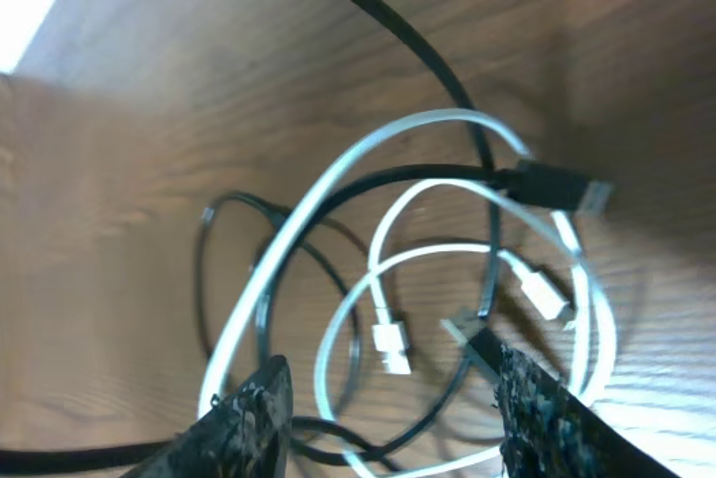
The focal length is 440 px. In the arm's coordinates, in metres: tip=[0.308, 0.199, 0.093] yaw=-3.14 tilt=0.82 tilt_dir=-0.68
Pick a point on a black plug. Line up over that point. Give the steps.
Black plug: at (563, 185)
Going straight down, the gripper lands at: (386, 406)
Error right in the picture ≈ 0.008 m
Error up in the picture ≈ 0.061 m
Picture right, in the arm's axes = (cos(yaw), sin(yaw)) = (cos(-3.14), sin(-3.14)) = (-1.000, -0.002)
Picture up, in the arm's axes = (-sin(yaw), cos(yaw)) = (0.002, -1.000)
Move = error right × picture right + error up × picture up = 0.008 × (-1.000, -0.002) + 0.061 × (0.002, -1.000) = (-0.008, -0.061) m
New position = tip + move = (0.308, 0.199) + (-0.008, -0.061) = (0.300, 0.138) m
Length of the move = √((-0.008)² + (-0.061)²) = 0.062 m
Lined up to begin with (within 0.02 m)? 0.062 ≥ 0.02, so no
